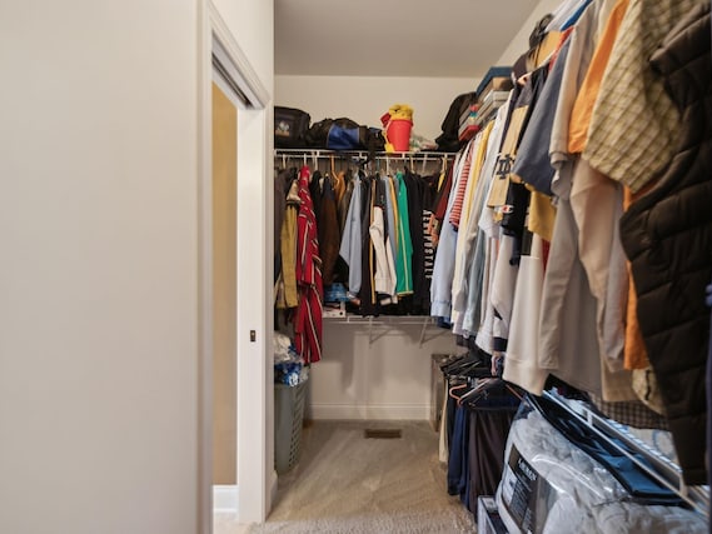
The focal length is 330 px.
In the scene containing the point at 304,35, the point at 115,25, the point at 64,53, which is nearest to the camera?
the point at 64,53

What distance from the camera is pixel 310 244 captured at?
1.96 metres

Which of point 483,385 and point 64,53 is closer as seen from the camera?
point 64,53

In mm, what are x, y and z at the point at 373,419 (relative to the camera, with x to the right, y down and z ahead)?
(145, 1209, 2582)

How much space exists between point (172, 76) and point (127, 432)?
0.79 meters

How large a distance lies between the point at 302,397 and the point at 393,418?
0.90m

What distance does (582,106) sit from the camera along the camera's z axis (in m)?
0.62

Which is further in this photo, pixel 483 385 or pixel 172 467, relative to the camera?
pixel 483 385

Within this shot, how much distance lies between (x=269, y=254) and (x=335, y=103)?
1.50 meters

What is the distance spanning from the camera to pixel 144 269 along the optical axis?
28.1 inches

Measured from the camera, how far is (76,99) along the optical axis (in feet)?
1.79

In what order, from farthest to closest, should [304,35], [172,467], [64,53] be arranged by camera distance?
[304,35] → [172,467] → [64,53]

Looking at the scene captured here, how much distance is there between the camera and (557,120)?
2.09 feet

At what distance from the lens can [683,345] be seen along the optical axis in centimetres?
47

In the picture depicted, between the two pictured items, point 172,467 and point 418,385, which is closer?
point 172,467

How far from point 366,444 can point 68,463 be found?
6.54 ft

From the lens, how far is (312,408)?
8.51 ft

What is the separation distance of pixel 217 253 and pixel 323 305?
2.68 ft

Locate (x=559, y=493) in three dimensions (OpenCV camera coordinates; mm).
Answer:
(591, 655, 920)

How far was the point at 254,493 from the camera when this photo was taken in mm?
1583

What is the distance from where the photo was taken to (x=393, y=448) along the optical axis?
7.19 ft

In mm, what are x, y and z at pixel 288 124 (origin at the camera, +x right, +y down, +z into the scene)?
(-436, -933, 2155)

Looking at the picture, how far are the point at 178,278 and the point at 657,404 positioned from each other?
1.01m
